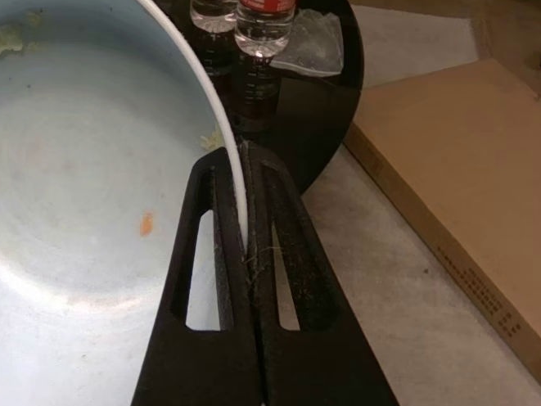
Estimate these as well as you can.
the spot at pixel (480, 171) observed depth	1.092 m
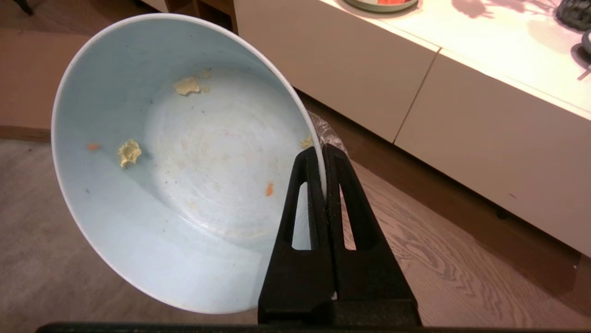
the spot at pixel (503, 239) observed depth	0.808 m
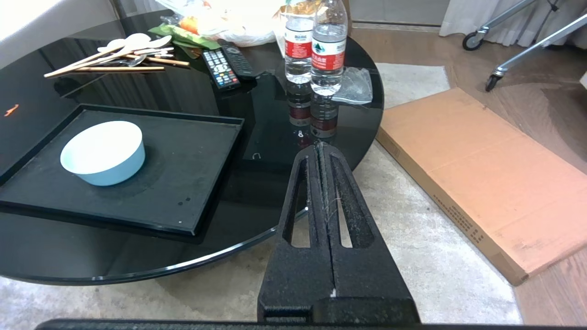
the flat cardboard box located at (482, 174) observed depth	0.949 m
